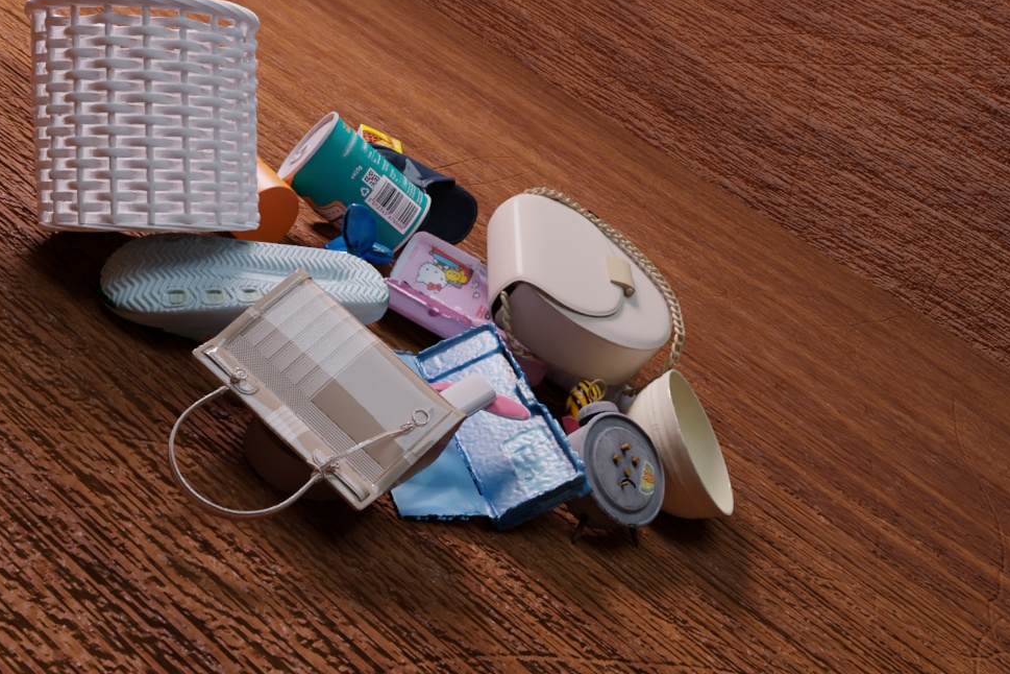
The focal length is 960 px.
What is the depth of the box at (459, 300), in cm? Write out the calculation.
Endpoints: (386, 280), (543, 364)
Actual span ~ 19.4 cm
Apparent span = sqrt((543 - 386)**2 + (364 - 280)**2) = 178 px
Distance = focal length * actual span / apparent span = 960 * 19.4 / 178 = 104.6 cm
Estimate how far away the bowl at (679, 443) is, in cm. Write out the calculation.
Endpoints: (658, 377), (711, 518)
Actual span ~ 14.9 cm
Apparent span = sqrt((711 - 658)**2 + (518 - 377)**2) = 151 px
Distance = focal length * actual span / apparent span = 960 * 14.9 / 151 = 94.7 cm
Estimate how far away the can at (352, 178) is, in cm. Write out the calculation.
Endpoints: (300, 140), (409, 238)
Actual span ~ 16.6 cm
Apparent span = sqrt((409 - 300)**2 + (238 - 140)**2) = 147 px
Distance = focal length * actual span / apparent span = 960 * 16.6 / 147 = 108.4 cm
